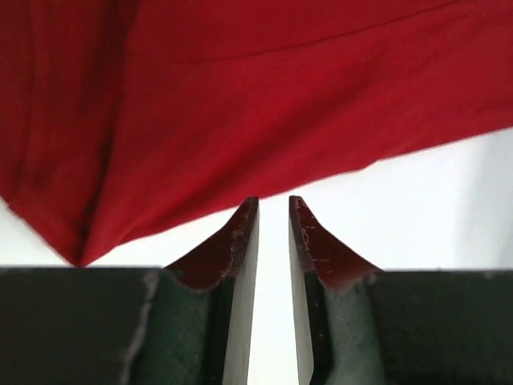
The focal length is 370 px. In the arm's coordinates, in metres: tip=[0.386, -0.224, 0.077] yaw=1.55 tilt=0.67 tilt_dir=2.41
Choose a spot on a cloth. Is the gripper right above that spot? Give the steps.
Cloth: pixel (170, 77)
Where the gripper would land: (226, 156)
Gap right in the image ≈ -0.024 m
Gap up in the image ≈ 0.044 m
Image right, in the arm's axes = (cos(yaw), sin(yaw)) = (cos(1.55), sin(1.55)) = (0.021, 1.000)
Image up, in the arm's axes = (-sin(yaw), cos(yaw)) = (-1.000, 0.021)
Move = gap right · image right + gap up · image up = -0.024 · (0.021, 1.000) + 0.044 · (-1.000, 0.021) = (-0.045, -0.023) m
Target = tip + move = (0.386, -0.224) + (-0.045, -0.023) = (0.341, -0.247) m
Distance to move = √((-0.045)² + (-0.023)²) = 0.051 m
Lined up (within 0.02 m)? 0.051 ≥ 0.02, so no
